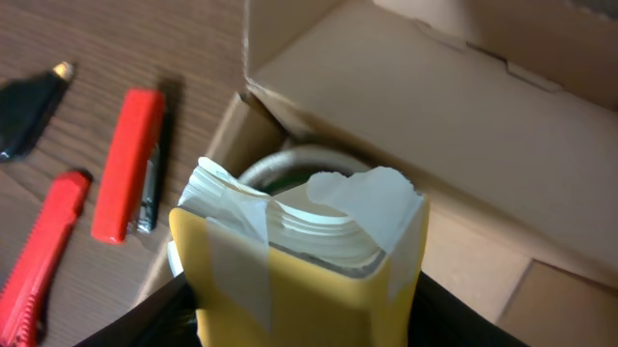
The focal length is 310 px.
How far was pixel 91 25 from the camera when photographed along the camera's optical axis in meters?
0.24

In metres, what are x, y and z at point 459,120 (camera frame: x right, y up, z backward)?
(0.072, 0.025, -0.146)

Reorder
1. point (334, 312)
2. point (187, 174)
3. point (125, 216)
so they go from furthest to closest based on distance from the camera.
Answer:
point (187, 174) > point (125, 216) > point (334, 312)

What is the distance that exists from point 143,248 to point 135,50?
0.15m

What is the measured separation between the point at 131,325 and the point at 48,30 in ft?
0.96

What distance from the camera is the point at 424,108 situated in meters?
0.14

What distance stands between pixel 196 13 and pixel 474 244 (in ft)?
0.85

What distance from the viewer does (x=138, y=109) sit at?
204mm

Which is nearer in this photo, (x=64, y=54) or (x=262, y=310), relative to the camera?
(x=262, y=310)

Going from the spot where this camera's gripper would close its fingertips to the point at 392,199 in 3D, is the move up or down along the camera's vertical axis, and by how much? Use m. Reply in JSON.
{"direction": "up", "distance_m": 0.029}

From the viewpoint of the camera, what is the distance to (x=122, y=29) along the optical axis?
24.1 cm

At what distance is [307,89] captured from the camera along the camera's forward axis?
0.439ft

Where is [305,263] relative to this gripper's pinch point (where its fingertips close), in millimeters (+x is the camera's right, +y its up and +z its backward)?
(0, 17, 34)

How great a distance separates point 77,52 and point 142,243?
159 mm

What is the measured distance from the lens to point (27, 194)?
24.6cm

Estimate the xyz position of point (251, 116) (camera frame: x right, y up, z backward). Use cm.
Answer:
(-2.4, 2.5, -13.8)

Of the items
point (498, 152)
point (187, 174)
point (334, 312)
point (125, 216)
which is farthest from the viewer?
point (187, 174)

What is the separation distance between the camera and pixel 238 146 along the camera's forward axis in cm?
13.9

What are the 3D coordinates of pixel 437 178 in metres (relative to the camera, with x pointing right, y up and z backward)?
(0.053, -0.003, -0.125)

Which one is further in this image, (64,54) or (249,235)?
(64,54)

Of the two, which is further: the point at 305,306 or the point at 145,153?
the point at 145,153

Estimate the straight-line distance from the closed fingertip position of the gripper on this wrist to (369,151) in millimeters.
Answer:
63

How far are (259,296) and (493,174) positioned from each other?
0.11 meters

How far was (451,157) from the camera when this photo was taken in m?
0.13

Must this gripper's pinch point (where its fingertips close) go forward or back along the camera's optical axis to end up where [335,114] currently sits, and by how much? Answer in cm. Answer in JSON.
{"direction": "forward", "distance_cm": 3.5}

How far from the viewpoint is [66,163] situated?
9.56 inches
